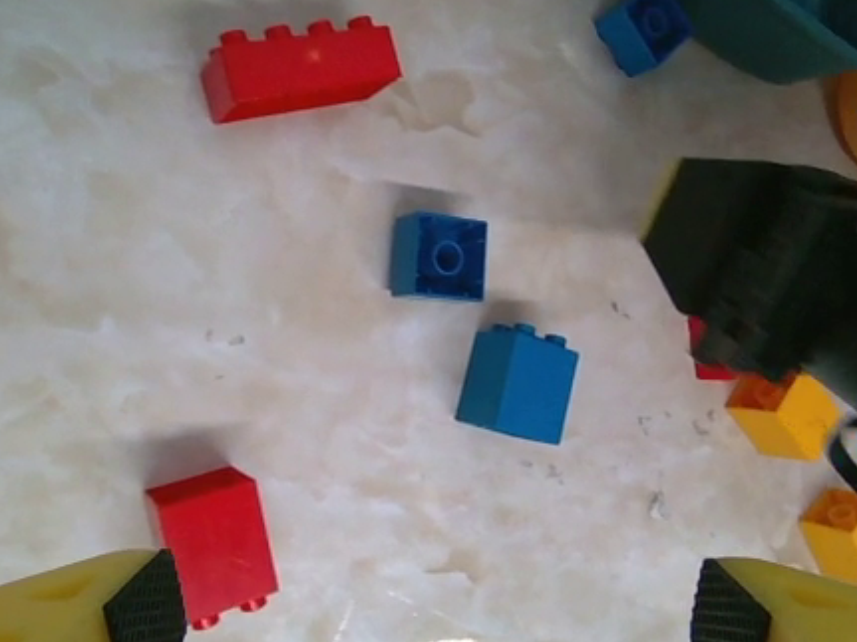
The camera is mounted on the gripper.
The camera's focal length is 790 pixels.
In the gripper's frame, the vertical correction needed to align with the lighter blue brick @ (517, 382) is 8.7cm down.
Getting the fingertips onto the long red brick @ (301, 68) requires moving 4.7cm to the left, 2.8cm up and 20.4cm forward.
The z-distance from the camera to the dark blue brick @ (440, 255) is 30.5cm.
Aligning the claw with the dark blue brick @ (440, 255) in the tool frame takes 0.1cm to the right and 4.4cm down.
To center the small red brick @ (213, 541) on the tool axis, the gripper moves 7.0cm to the left and 10.2cm down.
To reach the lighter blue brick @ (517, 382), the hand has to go right.
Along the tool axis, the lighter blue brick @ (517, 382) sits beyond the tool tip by 19.0cm.
